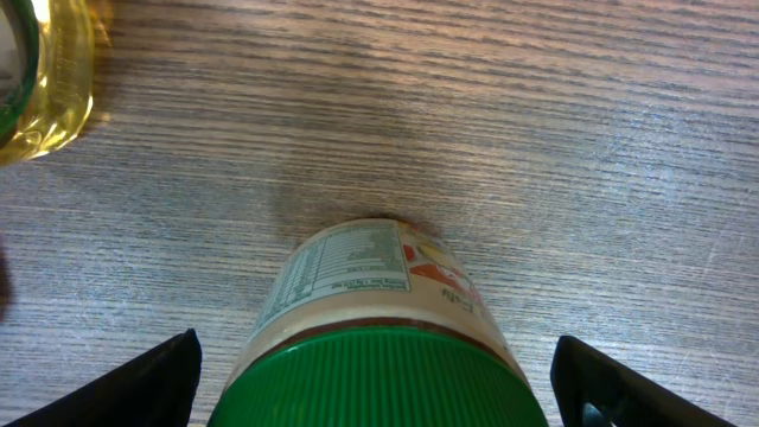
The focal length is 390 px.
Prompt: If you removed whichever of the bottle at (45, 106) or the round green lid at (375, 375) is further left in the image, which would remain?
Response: The round green lid

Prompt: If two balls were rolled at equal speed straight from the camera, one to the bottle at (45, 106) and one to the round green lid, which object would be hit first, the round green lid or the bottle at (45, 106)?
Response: The round green lid

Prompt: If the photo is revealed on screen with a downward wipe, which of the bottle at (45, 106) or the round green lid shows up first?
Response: The bottle

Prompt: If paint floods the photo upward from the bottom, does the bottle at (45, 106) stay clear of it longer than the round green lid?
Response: Yes

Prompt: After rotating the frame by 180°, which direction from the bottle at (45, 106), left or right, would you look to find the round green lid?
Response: Left

